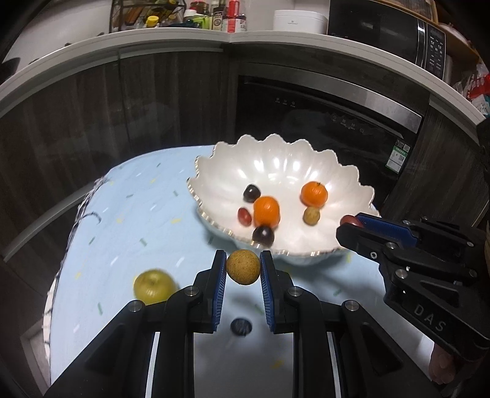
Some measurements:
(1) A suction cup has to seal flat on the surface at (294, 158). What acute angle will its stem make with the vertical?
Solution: 48°
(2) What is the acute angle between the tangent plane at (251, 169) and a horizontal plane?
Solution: 40°
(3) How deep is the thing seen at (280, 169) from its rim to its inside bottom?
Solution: 6.1 cm
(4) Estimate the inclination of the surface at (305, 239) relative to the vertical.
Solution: 83°
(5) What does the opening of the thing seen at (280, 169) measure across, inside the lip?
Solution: 27.3 cm
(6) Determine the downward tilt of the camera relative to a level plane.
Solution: 40°
